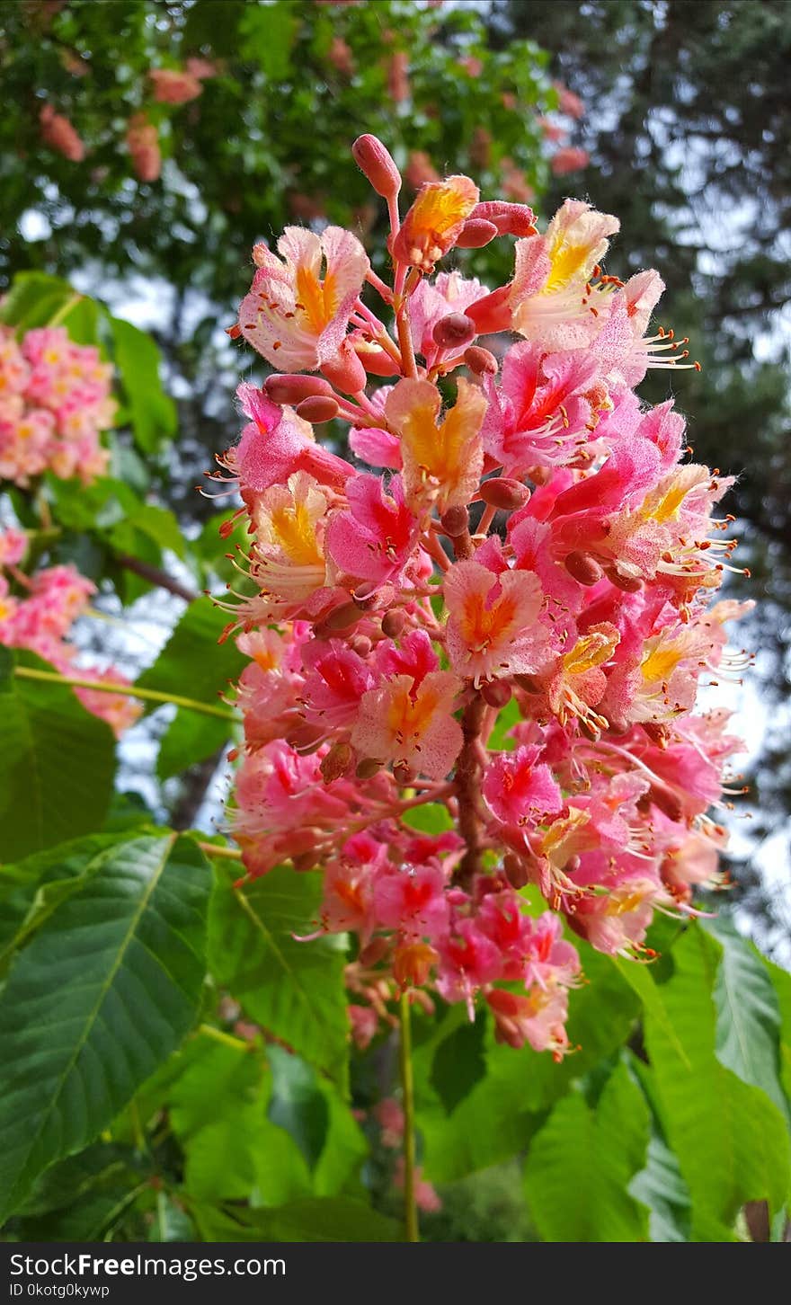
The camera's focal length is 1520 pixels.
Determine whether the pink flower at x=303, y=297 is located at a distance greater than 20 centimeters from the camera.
yes
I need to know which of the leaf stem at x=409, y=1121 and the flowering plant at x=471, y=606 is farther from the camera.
the leaf stem
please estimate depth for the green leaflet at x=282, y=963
34.9 centimeters
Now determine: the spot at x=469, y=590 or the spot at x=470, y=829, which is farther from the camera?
the spot at x=470, y=829
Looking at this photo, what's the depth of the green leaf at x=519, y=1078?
35.4 centimeters
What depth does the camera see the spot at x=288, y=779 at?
31.2 centimeters
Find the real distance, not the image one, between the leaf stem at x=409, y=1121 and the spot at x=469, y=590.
15.4 centimeters
